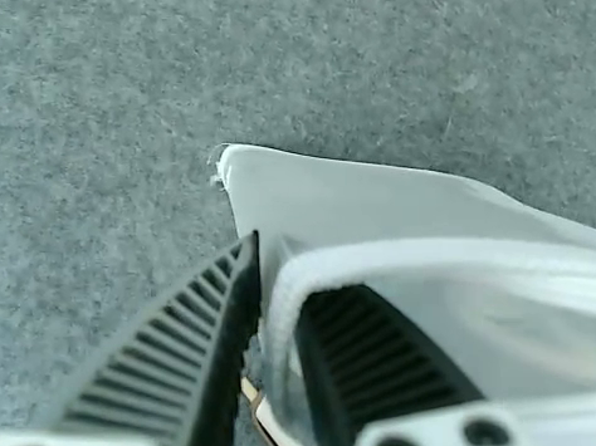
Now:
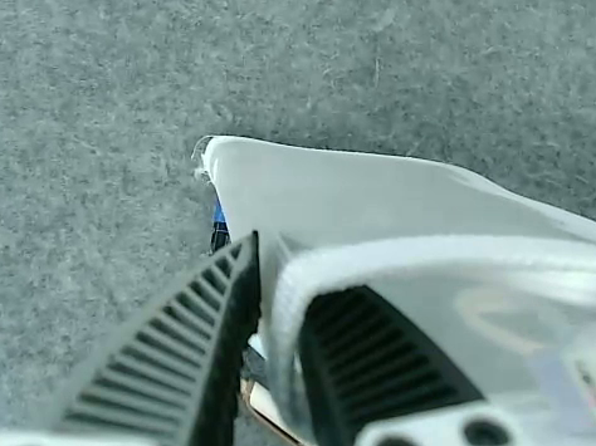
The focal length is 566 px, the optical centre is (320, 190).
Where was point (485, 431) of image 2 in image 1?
on the gripper
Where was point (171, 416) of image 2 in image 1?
on the gripper
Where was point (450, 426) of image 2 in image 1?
on the gripper
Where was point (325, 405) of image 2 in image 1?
on the gripper
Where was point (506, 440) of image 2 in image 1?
on the gripper
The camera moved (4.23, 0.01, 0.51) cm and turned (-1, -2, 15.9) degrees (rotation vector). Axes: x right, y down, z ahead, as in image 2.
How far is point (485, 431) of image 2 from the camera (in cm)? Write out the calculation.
In image 1: it moves with the camera, so can't triangulate
Estimated depth ~ 7.8 cm
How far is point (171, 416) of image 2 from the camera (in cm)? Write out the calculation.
In image 1: it moves with the camera, so can't triangulate
Estimated depth ~ 8.2 cm
